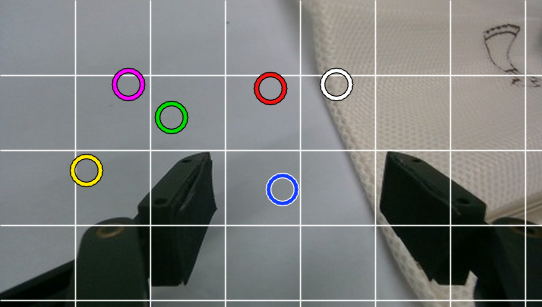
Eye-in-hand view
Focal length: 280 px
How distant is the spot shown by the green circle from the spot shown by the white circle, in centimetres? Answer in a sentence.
In the real scene, the spot shown by the white circle and the spot shown by the green circle are separated by 10.7 centimetres, point to point.
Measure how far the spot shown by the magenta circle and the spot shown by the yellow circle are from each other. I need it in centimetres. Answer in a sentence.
The spot shown by the magenta circle and the spot shown by the yellow circle are 5.0 centimetres apart.
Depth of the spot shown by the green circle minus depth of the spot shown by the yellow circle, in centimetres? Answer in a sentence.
Relative to the spot shown by the yellow circle, the spot shown by the green circle is further back by 2.2 centimetres.
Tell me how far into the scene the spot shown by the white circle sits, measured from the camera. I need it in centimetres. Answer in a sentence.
The estimated depth of the spot shown by the white circle from the camera is 18.5 centimetres.
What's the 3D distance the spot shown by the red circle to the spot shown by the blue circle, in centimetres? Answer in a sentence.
The distance separating the spot shown by the red circle and the spot shown by the blue circle is roughly 6.4 centimetres.
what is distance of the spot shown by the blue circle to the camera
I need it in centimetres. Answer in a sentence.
Seen from the camera, the spot shown by the blue circle lies at a depth of 14.7 centimetres.
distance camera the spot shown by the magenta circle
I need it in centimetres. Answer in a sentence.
The depth of the spot shown by the magenta circle is 14.4 centimetres.
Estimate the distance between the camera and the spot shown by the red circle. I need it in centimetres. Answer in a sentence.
As far as I can tell, the spot shown by the red circle is 17.2 centimetres from the camera.
